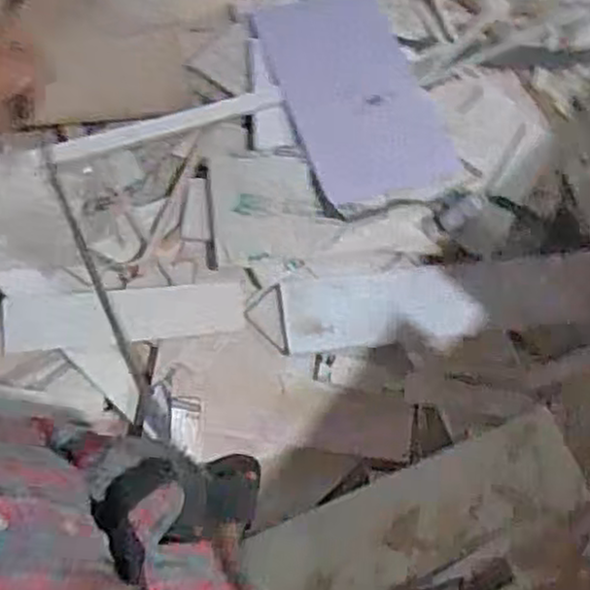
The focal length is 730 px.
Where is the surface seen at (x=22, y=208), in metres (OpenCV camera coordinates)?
(-0.509, -0.164, 1.433)

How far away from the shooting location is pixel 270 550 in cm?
136.0

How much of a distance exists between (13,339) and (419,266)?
780 mm

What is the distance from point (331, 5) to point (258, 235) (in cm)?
61.5

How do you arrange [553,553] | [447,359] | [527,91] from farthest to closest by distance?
[527,91]
[447,359]
[553,553]

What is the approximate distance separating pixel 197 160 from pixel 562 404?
891 millimetres

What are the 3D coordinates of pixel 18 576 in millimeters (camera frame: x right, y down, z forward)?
(-117, 121, 334)

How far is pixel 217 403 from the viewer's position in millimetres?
1433

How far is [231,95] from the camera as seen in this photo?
164.0 centimetres

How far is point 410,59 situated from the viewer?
1652mm

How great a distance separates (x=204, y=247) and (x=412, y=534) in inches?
26.87

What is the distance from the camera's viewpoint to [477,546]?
1.334 m

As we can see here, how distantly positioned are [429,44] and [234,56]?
452 millimetres

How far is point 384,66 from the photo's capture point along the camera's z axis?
64.81 inches

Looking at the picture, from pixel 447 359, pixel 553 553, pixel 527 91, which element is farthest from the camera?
pixel 527 91

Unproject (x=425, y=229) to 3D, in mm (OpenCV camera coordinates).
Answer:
(269, -134, 1494)

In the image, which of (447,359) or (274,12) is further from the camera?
(274,12)

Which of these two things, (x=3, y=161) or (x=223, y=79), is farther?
(x=223, y=79)

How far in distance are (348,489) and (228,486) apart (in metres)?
0.228

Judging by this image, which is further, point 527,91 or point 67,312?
point 527,91

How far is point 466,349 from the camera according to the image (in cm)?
143.0

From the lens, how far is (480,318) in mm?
1443

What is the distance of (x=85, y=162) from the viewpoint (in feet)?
4.913
